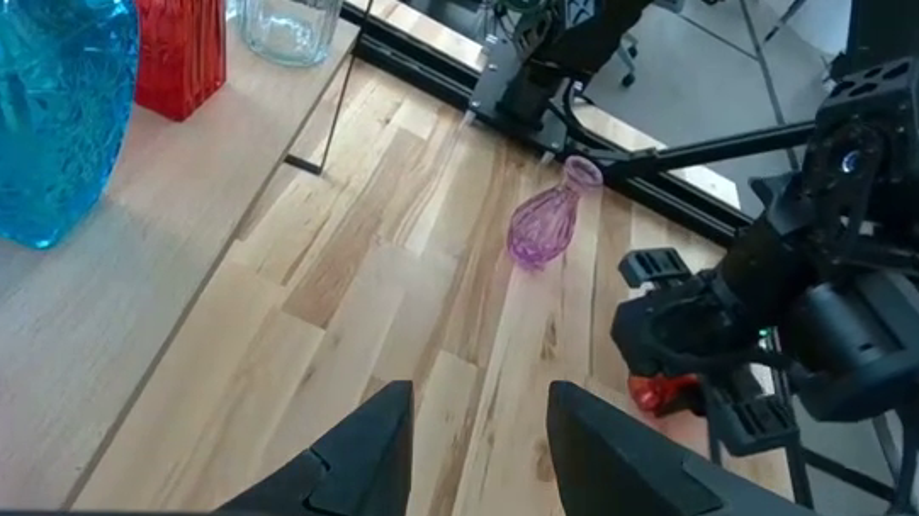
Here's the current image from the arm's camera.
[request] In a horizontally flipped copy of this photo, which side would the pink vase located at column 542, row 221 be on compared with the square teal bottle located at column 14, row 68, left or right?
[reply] left
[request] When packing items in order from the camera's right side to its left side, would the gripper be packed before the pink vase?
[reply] no
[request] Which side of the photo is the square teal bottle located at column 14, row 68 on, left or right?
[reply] left
